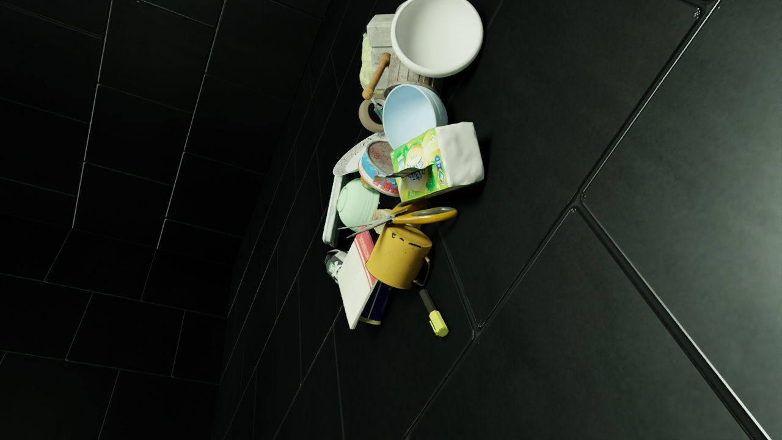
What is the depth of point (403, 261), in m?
0.995
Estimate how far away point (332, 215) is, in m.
1.522
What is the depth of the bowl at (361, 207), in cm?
143.2
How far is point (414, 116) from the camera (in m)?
1.092
